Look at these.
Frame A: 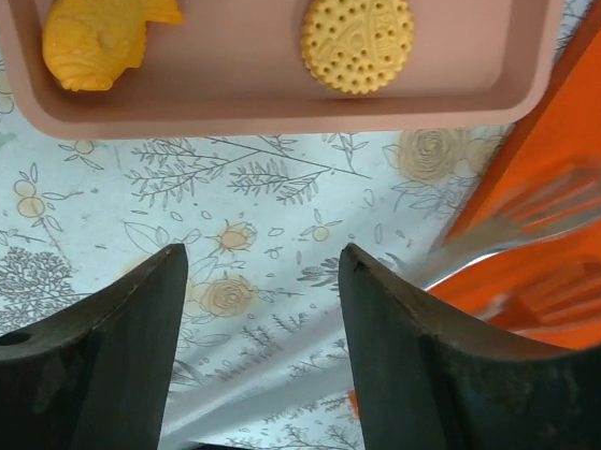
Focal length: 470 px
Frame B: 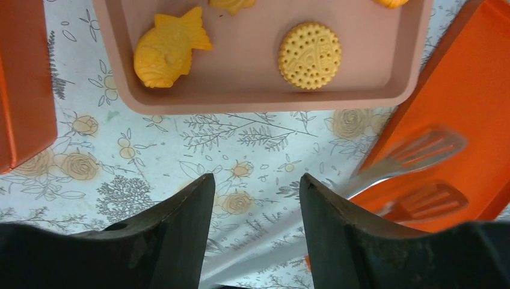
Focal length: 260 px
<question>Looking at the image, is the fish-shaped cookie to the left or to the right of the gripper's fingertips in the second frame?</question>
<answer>left</answer>
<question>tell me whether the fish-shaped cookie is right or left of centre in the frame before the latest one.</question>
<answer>left</answer>
